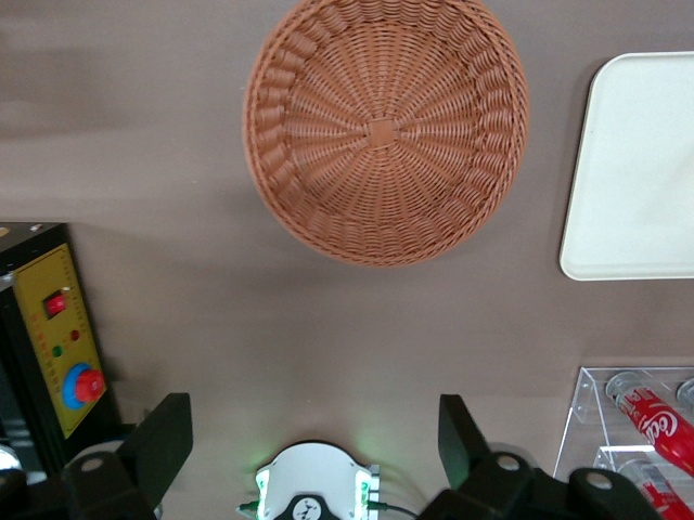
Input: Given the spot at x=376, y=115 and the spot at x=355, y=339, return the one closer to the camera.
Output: spot at x=376, y=115
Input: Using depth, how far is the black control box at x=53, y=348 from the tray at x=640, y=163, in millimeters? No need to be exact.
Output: 734
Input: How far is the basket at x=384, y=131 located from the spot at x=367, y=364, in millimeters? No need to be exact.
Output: 326
